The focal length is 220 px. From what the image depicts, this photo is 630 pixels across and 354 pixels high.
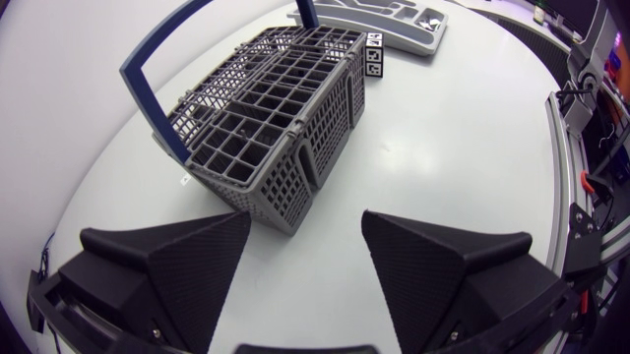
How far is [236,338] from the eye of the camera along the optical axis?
0.171 metres

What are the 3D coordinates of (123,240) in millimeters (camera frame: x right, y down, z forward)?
(-47, 20, 40)

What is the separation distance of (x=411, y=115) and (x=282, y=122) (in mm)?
213

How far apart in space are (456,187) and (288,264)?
8.26 inches

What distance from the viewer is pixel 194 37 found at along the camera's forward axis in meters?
0.536

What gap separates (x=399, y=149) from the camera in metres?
0.264

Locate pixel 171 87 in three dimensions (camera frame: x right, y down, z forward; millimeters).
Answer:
(-355, -195, 493)

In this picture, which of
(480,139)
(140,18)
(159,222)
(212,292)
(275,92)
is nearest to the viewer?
(212,292)

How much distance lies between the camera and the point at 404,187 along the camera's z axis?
9.30 inches

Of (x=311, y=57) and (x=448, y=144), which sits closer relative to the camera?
(x=311, y=57)

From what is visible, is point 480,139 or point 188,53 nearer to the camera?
point 480,139

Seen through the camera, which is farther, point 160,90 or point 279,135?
point 160,90

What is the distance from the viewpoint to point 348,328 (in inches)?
6.48

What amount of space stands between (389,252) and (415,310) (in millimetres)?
27

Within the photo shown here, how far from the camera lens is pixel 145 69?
45.9 centimetres

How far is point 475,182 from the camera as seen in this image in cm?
21.7

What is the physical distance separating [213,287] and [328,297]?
0.538 ft

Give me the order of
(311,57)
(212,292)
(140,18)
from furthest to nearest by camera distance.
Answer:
(140,18)
(311,57)
(212,292)

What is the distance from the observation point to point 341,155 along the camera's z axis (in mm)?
275

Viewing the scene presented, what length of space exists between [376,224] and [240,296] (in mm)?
189

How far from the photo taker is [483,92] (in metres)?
0.293

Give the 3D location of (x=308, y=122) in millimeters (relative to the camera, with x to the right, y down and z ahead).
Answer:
(2, -29, 170)

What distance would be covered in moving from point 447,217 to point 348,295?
134mm
